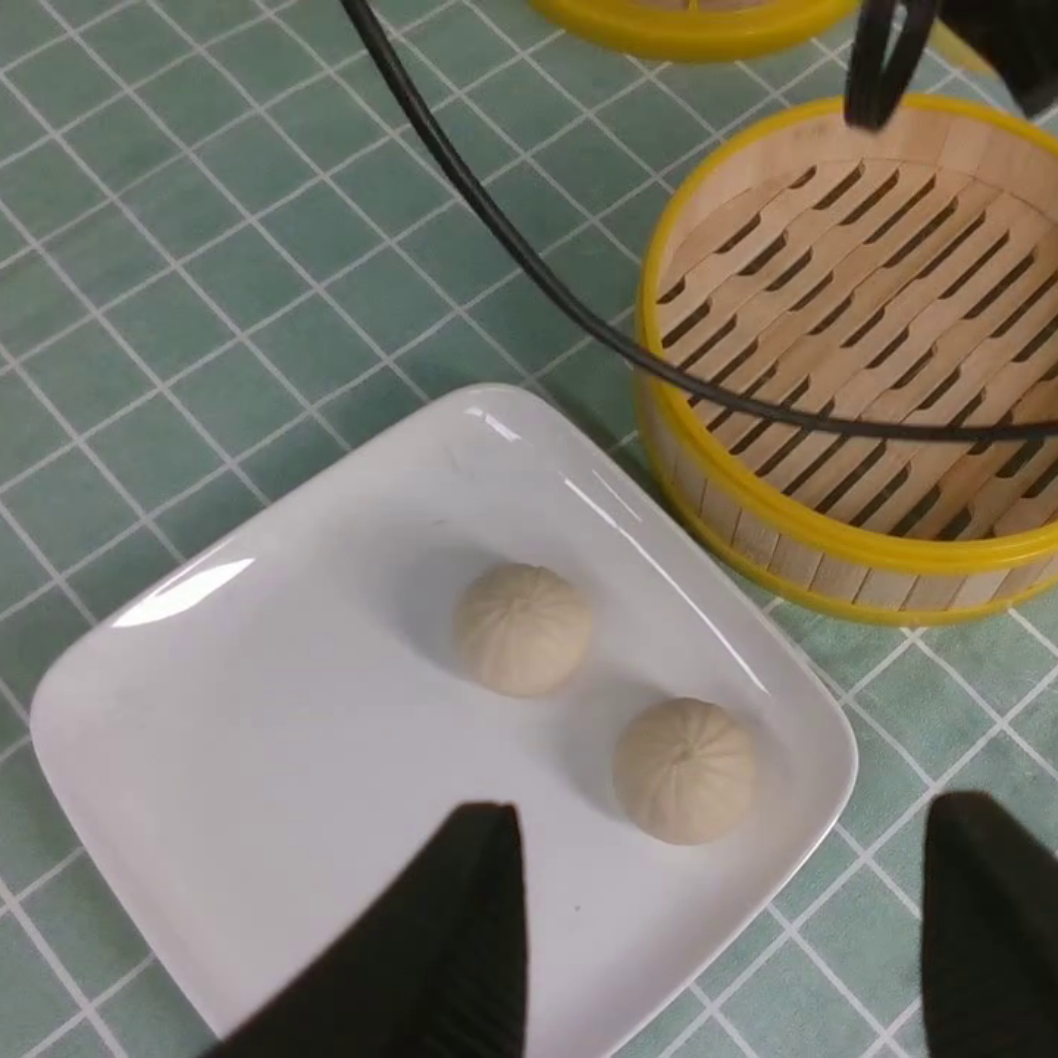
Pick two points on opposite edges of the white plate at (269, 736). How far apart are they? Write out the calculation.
Actual size ≈ 24.6 cm
Edge pixels: (168, 969), (725, 577)
Size in pixels = √((725 − 168)² + (969 − 577)²) = 681 px
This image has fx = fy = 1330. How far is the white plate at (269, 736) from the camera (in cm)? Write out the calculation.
Depth = focal length × actual size / size in pixels = 1330 × 24.6 / 681 = 48.0 cm
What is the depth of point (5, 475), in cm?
55.2
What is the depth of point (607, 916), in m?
0.484
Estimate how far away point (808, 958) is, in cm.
48.6
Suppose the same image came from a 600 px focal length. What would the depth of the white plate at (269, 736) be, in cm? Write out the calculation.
Depth = focal length × actual size / size in pixels = 600 × 24.6 / 681 = 21.7 cm
